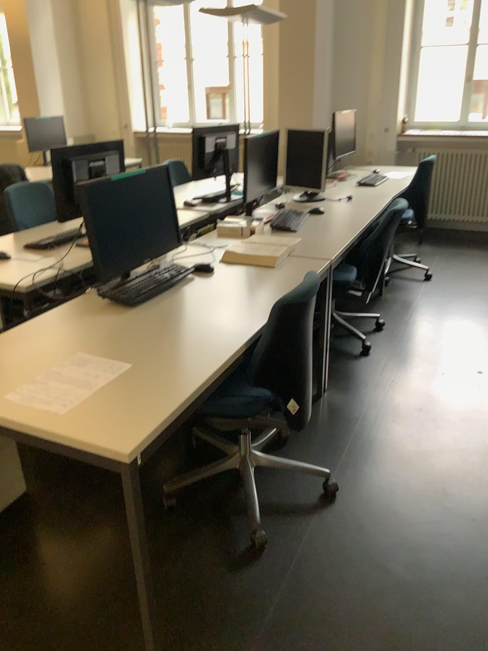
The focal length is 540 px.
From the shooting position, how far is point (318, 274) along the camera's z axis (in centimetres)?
239

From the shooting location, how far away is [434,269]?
15.8 feet

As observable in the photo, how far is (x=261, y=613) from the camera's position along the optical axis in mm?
1679

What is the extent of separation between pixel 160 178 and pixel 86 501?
1.35 meters

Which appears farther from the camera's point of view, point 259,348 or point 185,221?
point 185,221

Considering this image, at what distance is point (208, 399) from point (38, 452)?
0.82 m

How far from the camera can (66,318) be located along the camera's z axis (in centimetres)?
204

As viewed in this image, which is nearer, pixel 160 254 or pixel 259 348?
pixel 259 348

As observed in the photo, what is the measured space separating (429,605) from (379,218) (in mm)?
2345

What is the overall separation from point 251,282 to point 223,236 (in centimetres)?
87

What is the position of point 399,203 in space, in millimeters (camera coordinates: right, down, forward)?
(1153, -849, 4000)

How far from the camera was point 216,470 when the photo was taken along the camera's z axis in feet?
6.98

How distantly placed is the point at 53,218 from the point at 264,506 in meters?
2.47

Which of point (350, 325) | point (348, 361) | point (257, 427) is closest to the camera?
point (257, 427)

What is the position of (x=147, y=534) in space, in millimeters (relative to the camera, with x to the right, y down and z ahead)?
(-351, 792, 1988)

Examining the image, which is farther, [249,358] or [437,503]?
[437,503]

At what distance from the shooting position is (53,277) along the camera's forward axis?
2582mm

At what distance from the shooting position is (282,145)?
12.5 feet

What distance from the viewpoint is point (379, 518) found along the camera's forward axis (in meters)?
2.03

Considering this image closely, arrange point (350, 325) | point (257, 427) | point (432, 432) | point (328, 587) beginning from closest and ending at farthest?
point (328, 587) → point (257, 427) → point (432, 432) → point (350, 325)

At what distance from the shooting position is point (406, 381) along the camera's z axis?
2992 millimetres

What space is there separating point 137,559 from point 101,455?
370 mm

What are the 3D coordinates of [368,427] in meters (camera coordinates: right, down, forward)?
(0.60, 0.52, 2.59)
